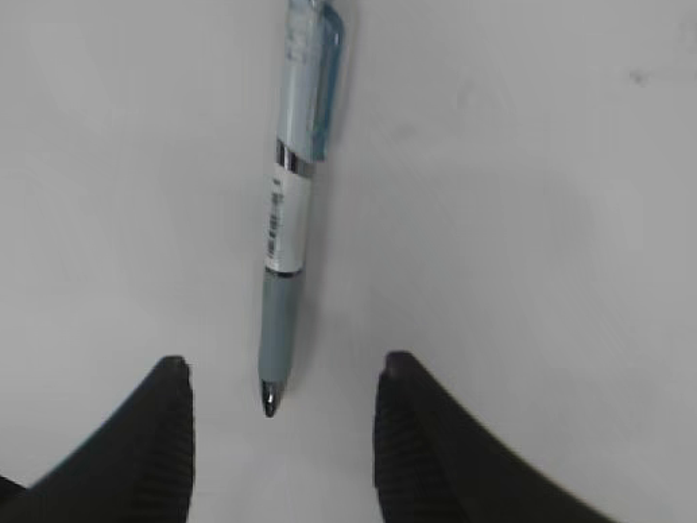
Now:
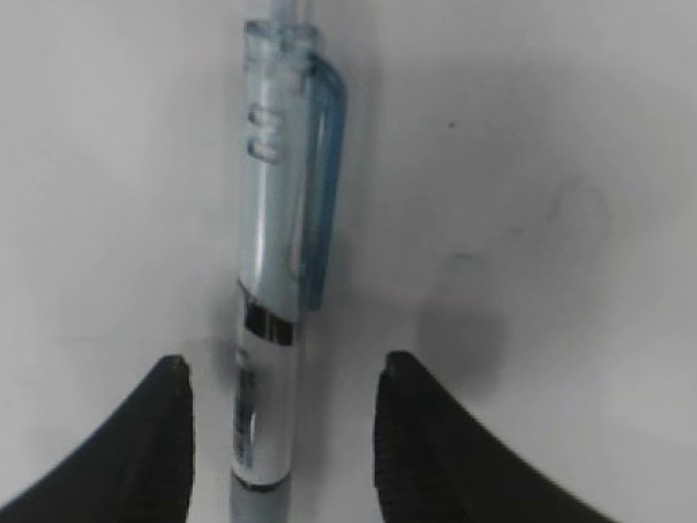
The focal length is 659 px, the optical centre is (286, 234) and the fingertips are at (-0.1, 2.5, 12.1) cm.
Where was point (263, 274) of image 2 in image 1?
[292, 130]
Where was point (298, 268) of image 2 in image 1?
[312, 130]
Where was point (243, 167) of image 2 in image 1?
[283, 66]
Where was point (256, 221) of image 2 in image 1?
[289, 97]
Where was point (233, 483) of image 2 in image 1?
[265, 273]
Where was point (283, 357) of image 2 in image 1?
[301, 185]
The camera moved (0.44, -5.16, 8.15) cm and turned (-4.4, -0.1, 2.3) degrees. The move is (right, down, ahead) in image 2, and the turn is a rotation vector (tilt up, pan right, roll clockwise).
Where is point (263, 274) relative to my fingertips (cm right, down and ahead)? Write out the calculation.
In image 1: (292, 130)
Lens distortion: small
With the camera's turn undone = (292, 130) rotated by (4.4, 0.1, -2.3) degrees = (288, 77)
Parallax in y = 77 − 274 = -197 px
Pixels from centre = 77 − 234 = -157 px
Depth = (focal length × move down − pixels from centre × move ahead) / parallax = (659 × (-5.16) − (-157) × 8.15) / (-197) = (-3400.44 − (-1279.55)) / (-197) = -2120.89 / (-197) = 10.8 cm
Right of the camera = (x − centre x) × depth / focal length = (263 − 286) × 10.8 / 659 = -0.4 cm
Down from the camera = (y − centre y) × depth / focal length = (274 − 234) × 10.8 / 659 = 0.7 cm
Offset = (right, down, depth) − fingertips = (-0.4, 0.7, 10.8) − (-0.1, 2.5, 12.1) = (-0.3, -1.8, -1.3) cm
Would closing now pinch that exact spot? no
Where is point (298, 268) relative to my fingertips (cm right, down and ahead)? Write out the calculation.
In image 1: (312, 130)
Lens distortion: small
With the camera's turn undone = (312, 130) rotated by (4.4, 0.1, -2.3) degrees = (308, 76)
Parallax in y = 76 − 268 = -192 px
Pixels from centre = 76 − 234 = -158 px
Depth = (focal length × move down − pixels from centre × move ahead) / parallax = (659 × (-5.16) − (-158) × 8.15) / (-192) = (-3400.44 − (-1287.7)) / (-192) = -2112.74 / (-192) = 11.0 cm
Right of the camera = (x − centre x) × depth / focal length = (298 − 286) × 11.0 / 659 = 0.2 cm
Down from the camera = (y − centre y) × depth / focal length = (268 − 234) × 11.0 / 659 = 0.6 cm
Offset = (right, down, depth) − fingertips = (0.2, 0.6, 11.0) − (-0.1, 2.5, 12.1) = (0.3, -1.9, -1.1) cm
Would closing now pinch that exact spot? no
